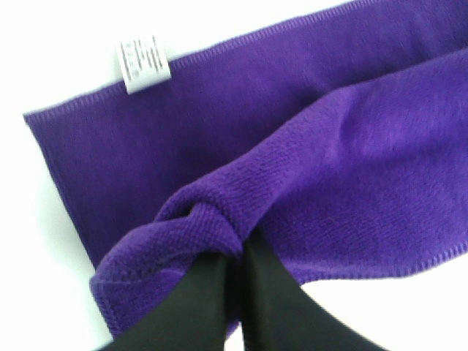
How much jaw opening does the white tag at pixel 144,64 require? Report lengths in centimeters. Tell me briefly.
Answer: Somewhere near 2.5 cm.
